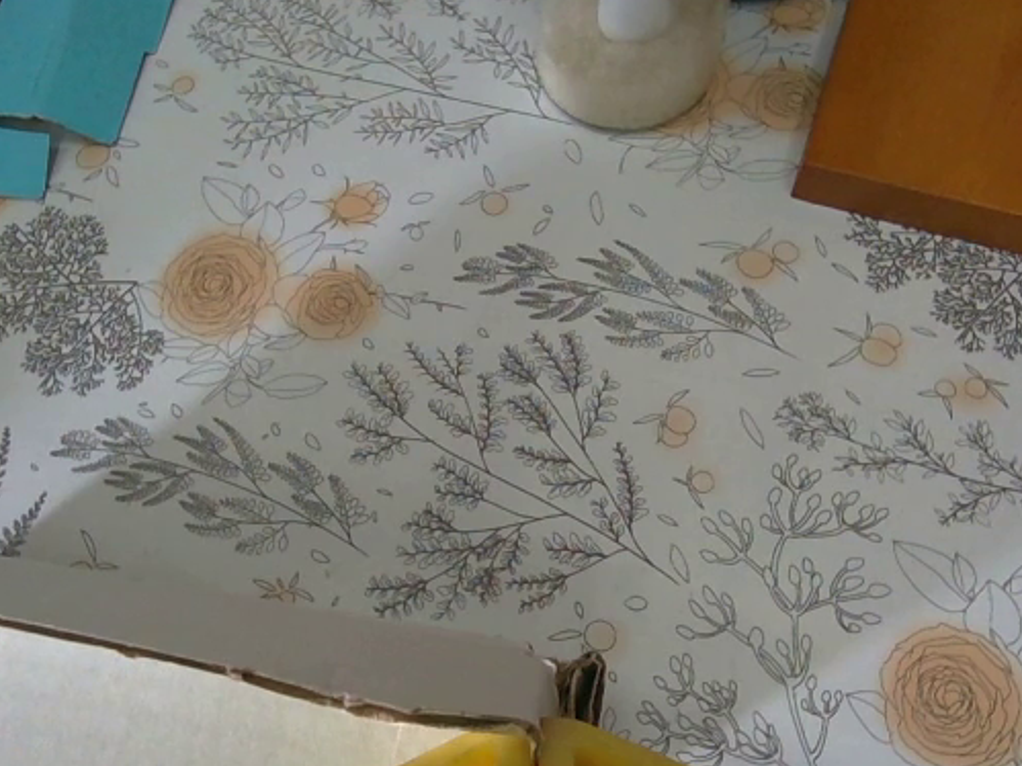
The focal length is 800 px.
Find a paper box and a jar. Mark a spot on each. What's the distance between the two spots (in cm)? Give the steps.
Paper box: pixel (156, 697), depth ≈ 9.1 cm
Jar: pixel (629, 52), depth ≈ 24.6 cm
Gap in the image plane ≈ 17.1 cm
Depth gap = 24.6 − 9.1 = 15.5 cm
Straight-line distance = √(gap in the image plane² + depth gap²) = √(17.1² + 15.5²) = 23.1 cm
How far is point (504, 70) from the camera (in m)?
0.29
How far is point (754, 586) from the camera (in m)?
0.23
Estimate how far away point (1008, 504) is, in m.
0.23
